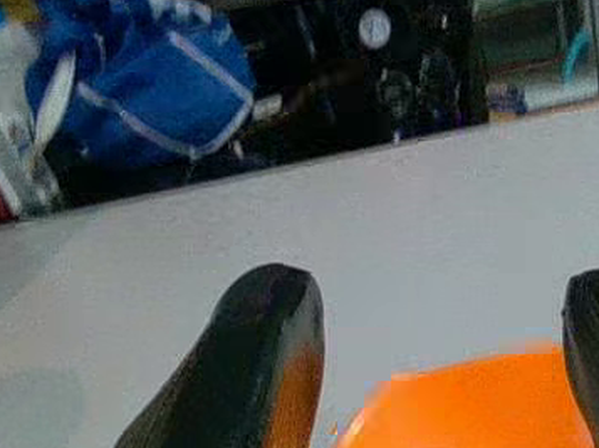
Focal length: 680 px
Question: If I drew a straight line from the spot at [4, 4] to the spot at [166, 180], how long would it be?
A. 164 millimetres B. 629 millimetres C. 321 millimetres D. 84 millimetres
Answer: C

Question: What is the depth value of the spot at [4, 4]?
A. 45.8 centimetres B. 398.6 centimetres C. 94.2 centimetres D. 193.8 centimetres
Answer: C

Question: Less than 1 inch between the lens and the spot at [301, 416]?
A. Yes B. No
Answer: B

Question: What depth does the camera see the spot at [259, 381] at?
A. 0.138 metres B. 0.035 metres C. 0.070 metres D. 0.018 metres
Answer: C

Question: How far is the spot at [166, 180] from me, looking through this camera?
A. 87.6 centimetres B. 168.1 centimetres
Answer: A

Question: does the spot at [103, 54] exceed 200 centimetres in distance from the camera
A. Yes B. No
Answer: B

